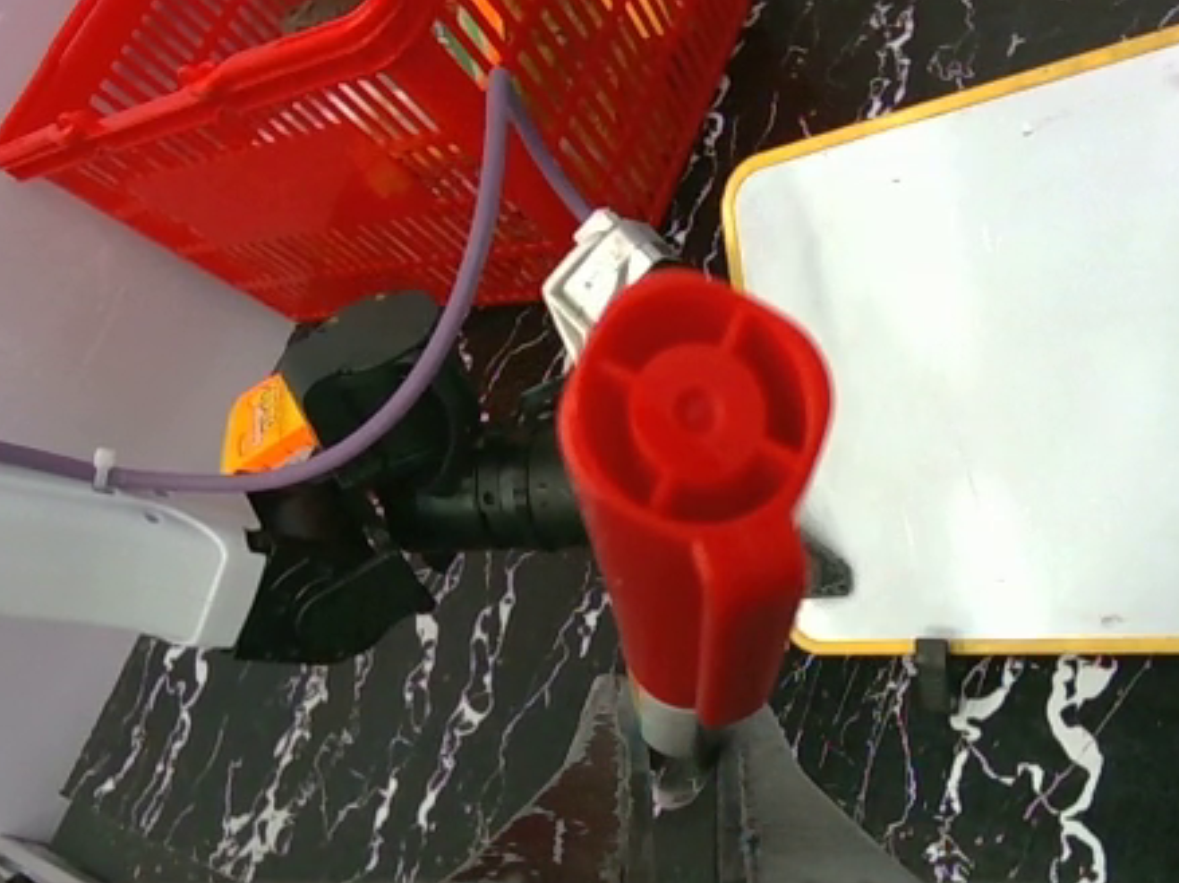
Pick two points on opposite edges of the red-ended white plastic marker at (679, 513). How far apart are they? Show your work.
Real size ≈ 1.5 cm
Opposite edges: (581, 500), (796, 530)
Apparent size = √((796 - 581)² + (530 - 500)²) = 217 px
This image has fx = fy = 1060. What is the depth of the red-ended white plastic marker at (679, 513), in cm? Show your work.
Depth = focal length × real size / apparent size = 1060 × 1.5 / 217 = 7.3 cm
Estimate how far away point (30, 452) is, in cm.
38.2
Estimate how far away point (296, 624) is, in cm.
43.9
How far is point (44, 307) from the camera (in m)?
0.770
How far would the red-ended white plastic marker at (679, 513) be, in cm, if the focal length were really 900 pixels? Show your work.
Depth = focal length × real size / apparent size = 900 × 1.5 / 217 = 6.2 cm
